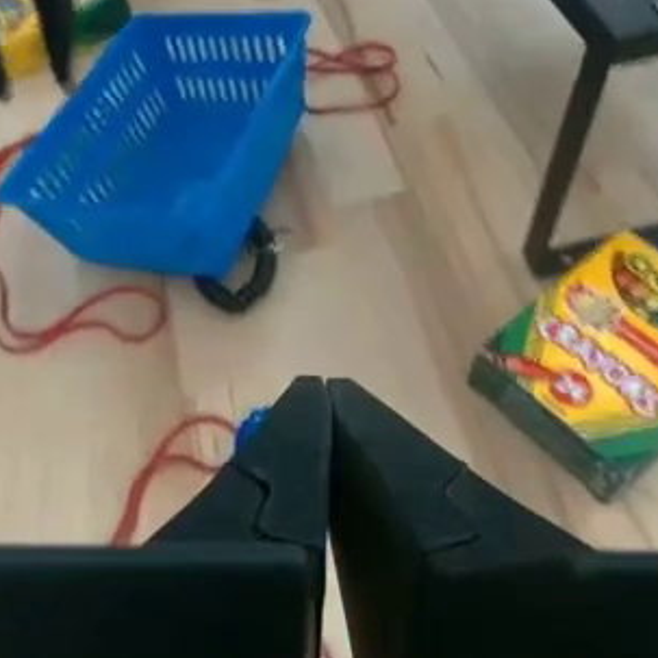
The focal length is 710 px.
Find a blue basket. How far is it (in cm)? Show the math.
Position in the image: (140, 179)
Opposite edges: (92, 260), (261, 13)
Apparent size = sqrt((261 - 92)^2 + (260 - 13)^2) = 299 px
Actual size: about 16.1 cm
Depth = focal length * actual size / apparent size = 710 * 16.1 / 299 = 38.2 cm
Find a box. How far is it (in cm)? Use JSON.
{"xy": [609, 365], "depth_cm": 27.4}
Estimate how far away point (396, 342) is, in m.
0.322
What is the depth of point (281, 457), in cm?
7.6
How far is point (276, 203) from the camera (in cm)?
38.1
